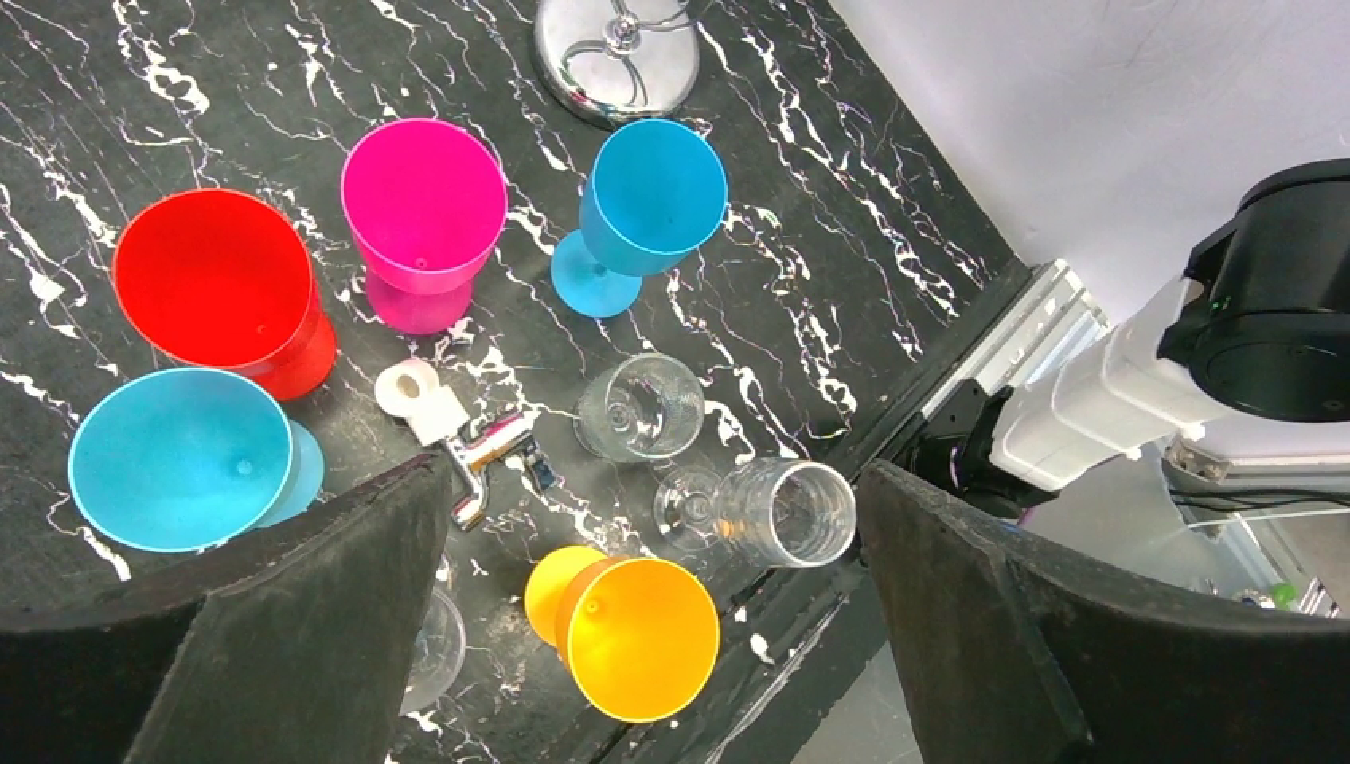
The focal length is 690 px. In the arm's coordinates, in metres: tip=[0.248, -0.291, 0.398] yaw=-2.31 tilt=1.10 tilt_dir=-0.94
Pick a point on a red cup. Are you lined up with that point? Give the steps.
Red cup: at (212, 269)
Where the gripper would land if lowered vertically: (475, 503)
Gap right in the picture ≈ -0.153 m
Gap up in the picture ≈ 0.120 m
Picture right, in the arm's axes = (cos(yaw), sin(yaw)) = (cos(-2.31), sin(-2.31)) = (-0.674, -0.739)
Picture up, in the arm's axes = (-sin(yaw), cos(yaw)) = (0.739, -0.674)
Move = gap right × picture right + gap up × picture up = -0.153 × (-0.674, -0.739) + 0.120 × (0.739, -0.674) = (0.192, 0.032) m
Target = tip + move = (0.248, -0.291) + (0.192, 0.032) = (0.440, -0.259) m
Distance to move = √(0.192² + 0.032²) = 0.195 m
Lined up (within 0.02 m)? 0.195 ≥ 0.02, so no
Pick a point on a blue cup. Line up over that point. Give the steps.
Blue cup: at (653, 198)
Where the gripper would land if lowered vertically: (475, 503)
Gap right in the picture ≈ 0.096 m
Gap up in the picture ≈ 0.199 m
Picture right, in the arm's axes = (cos(yaw), sin(yaw)) = (cos(-2.31), sin(-2.31)) = (-0.674, -0.739)
Picture up, in the arm's axes = (-sin(yaw), cos(yaw)) = (0.739, -0.674)
Move = gap right × picture right + gap up × picture up = 0.096 × (-0.674, -0.739) + 0.199 × (0.739, -0.674) = (0.082, -0.205) m
Target = tip + move = (0.248, -0.291) + (0.082, -0.205) = (0.330, -0.496) m
Distance to move = √(0.082² + (-0.205)²) = 0.221 m
Already lined up (within 0.02 m)? 0.221 ≥ 0.02, so no
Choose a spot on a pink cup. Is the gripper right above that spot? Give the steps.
Pink cup: at (424, 183)
Where the gripper would land if lowered vertically: (475, 503)
Gap right in the picture ≈ -0.050 m
Gap up in the picture ≈ 0.182 m
Picture right, in the arm's axes = (cos(yaw), sin(yaw)) = (cos(-2.31), sin(-2.31)) = (-0.674, -0.739)
Picture up, in the arm's axes = (-sin(yaw), cos(yaw)) = (0.739, -0.674)
Move = gap right × picture right + gap up × picture up = -0.050 × (-0.674, -0.739) + 0.182 × (0.739, -0.674) = (0.168, -0.086) m
Target = tip + move = (0.248, -0.291) + (0.168, -0.086) = (0.416, -0.377) m
Distance to move = √(0.168² + (-0.086)²) = 0.189 m
Lined up (within 0.02 m)? 0.189 ≥ 0.02, so no
